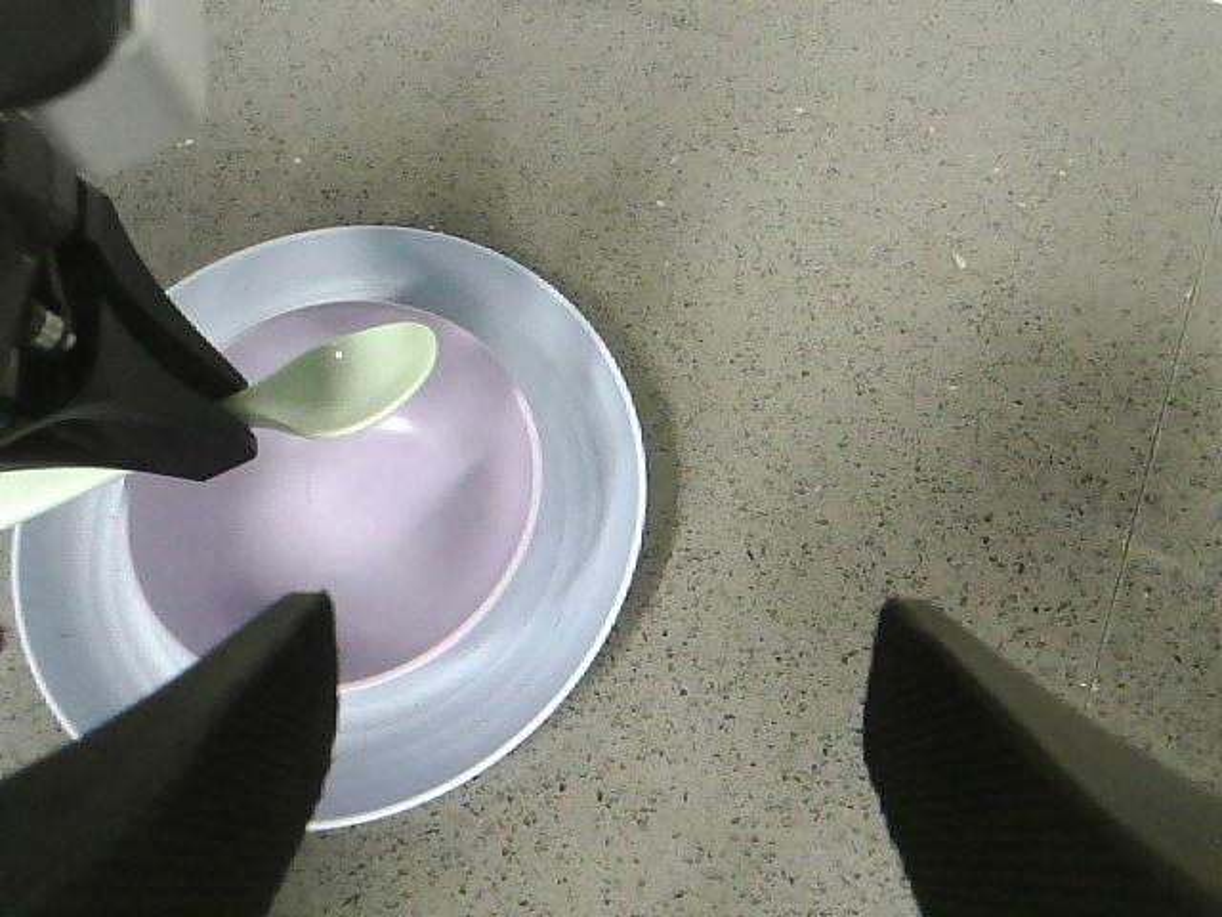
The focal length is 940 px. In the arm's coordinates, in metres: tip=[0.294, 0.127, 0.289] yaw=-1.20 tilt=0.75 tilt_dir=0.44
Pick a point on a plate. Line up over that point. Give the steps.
Plate: at (422, 730)
Spot straight below the gripper: (640, 746)
Error right in the picture ~ -0.071 m
Error up in the picture ~ 0.004 m
Picture right, in the arm's axes = (cos(yaw), sin(yaw)) = (cos(-1.20), sin(-1.20)) = (0.362, -0.932)
Picture up, in the arm's axes = (-sin(yaw), cos(yaw)) = (0.932, 0.362)
Move = error right * picture right + error up * picture up = -0.071 * (0.362, -0.932) + 0.004 * (0.932, 0.362) = (-0.022, 0.068) m
Goal = tip + move = (0.294, 0.127) + (-0.022, 0.068) = (0.272, 0.195) m
Length of the move = sqrt((-0.022)**2 + 0.068**2) = 0.071 m
Lined up before the move (within 0.02 m)? 0.071 >= 0.02, so no
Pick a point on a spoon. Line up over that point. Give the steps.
Spoon: at (354, 381)
Spot straight below the gripper: (640, 746)
Error right in the picture ~ -0.080 m
Error up in the picture ~ 0.094 m
Picture right, in the arm's axes = (cos(yaw), sin(yaw)) = (cos(-1.20), sin(-1.20)) = (0.362, -0.932)
Picture up, in the arm's axes = (-sin(yaw), cos(yaw)) = (0.932, 0.362)
Move = error right * picture right + error up * picture up = -0.080 * (0.362, -0.932) + 0.094 * (0.932, 0.362) = (0.059, 0.109) m
Goal = tip + move = (0.294, 0.127) + (0.059, 0.109) = (0.353, 0.236) m
Length of the move = sqrt(0.059**2 + 0.109**2) = 0.124 m
Lined up before the move (within 0.02 m)? 0.124 >= 0.02, so no
